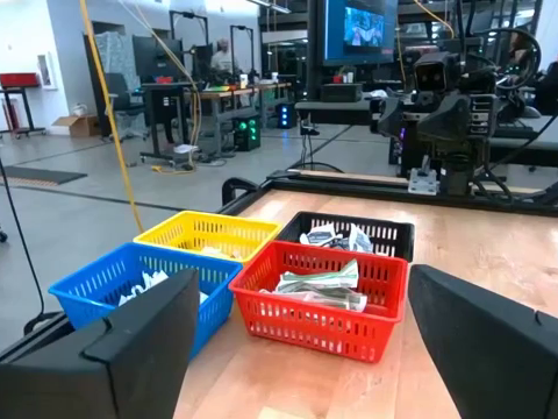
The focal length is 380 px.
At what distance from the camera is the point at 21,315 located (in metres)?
1.557

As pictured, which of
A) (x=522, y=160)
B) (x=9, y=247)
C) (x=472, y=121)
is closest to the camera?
(x=472, y=121)

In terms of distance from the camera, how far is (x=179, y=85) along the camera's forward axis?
363.5 centimetres

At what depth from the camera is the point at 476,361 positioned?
78 mm

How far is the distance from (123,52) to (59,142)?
1496 mm

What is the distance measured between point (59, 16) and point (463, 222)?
5.395 metres

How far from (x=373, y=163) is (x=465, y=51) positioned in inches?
105.65

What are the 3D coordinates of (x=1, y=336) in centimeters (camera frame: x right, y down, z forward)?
(-109.4, 50.2, 143.0)

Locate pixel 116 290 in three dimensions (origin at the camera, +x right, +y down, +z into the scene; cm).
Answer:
(-17.7, 8.8, 40.4)

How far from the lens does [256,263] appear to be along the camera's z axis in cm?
39.4

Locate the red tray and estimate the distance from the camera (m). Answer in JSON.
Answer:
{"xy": [316, 285], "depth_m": 0.364}

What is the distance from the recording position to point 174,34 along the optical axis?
4.239m

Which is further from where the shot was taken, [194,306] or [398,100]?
[398,100]

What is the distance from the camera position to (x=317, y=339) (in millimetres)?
331

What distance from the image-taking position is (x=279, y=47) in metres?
4.366

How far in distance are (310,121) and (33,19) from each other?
480.6cm

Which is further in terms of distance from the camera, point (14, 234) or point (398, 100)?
point (14, 234)

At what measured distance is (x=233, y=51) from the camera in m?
3.954
